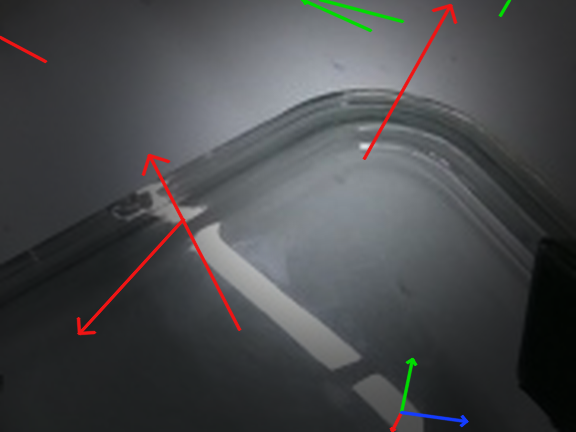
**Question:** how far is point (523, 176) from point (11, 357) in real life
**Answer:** 10.3 centimeters

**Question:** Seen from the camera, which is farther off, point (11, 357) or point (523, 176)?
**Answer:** point (523, 176)

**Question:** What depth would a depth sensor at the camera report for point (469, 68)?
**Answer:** 15.7 centimeters

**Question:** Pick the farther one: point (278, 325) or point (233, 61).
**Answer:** point (233, 61)

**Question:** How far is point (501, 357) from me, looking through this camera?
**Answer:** 12.5 centimeters

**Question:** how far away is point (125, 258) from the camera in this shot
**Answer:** 12.5 centimeters

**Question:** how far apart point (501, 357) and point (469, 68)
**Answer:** 6.5 centimeters

